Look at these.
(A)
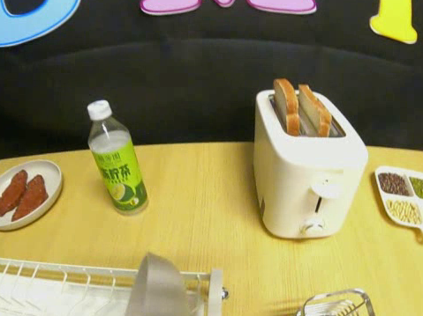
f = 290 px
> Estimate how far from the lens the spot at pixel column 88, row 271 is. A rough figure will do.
0.28 m
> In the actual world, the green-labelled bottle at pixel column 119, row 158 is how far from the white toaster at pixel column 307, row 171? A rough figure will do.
0.24 m
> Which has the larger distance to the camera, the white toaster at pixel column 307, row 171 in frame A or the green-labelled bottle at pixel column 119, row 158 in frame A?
the green-labelled bottle
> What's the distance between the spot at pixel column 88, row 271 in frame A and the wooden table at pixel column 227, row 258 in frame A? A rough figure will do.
0.18 m
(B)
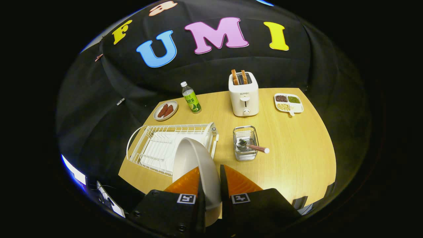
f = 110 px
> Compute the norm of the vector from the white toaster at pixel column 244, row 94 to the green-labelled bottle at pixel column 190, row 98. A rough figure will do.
0.26 m
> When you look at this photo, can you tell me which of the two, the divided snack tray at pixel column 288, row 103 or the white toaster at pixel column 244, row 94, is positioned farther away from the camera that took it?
the divided snack tray
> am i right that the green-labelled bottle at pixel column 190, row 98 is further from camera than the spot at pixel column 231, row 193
yes
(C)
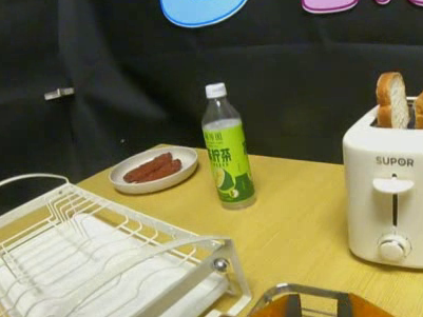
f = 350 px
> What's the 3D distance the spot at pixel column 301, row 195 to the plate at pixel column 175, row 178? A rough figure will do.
0.24 m
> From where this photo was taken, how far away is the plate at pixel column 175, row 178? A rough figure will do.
0.65 m
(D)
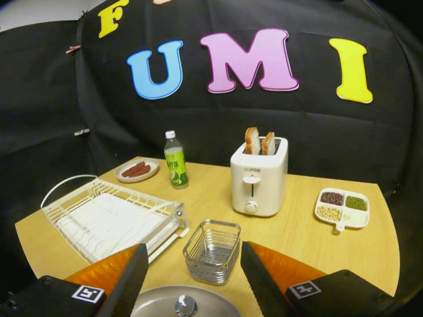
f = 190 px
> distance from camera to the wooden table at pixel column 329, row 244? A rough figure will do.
0.30 m
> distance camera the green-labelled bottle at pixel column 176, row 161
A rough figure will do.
0.57 m
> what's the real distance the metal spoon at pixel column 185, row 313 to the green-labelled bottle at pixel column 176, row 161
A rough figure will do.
0.46 m
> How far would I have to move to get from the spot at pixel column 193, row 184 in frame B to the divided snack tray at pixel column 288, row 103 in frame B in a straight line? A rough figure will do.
0.57 m
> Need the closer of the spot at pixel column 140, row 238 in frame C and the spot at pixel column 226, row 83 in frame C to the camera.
the spot at pixel column 140, row 238 in frame C
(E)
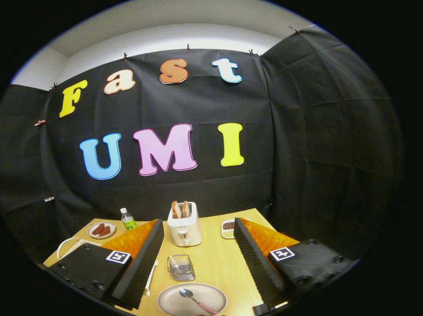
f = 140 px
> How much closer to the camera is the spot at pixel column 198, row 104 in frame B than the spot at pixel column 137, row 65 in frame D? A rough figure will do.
0.20 m
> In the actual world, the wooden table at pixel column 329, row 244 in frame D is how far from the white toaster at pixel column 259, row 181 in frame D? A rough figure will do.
0.23 m
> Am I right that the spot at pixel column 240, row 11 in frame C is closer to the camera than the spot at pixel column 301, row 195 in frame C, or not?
no
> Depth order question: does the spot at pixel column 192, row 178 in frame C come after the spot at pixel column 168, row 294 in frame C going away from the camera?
yes
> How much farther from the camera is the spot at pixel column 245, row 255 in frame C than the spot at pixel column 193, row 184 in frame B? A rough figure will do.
0.31 m
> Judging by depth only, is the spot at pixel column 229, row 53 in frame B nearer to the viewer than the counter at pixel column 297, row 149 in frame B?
no
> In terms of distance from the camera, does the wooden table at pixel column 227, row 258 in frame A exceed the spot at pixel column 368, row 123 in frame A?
no
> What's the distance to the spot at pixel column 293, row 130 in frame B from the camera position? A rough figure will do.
0.37 m
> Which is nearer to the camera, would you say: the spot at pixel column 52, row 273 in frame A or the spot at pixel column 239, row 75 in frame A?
the spot at pixel column 52, row 273 in frame A
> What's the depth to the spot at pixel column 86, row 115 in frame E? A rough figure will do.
0.64 m
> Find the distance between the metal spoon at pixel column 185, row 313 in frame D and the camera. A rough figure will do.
0.19 m
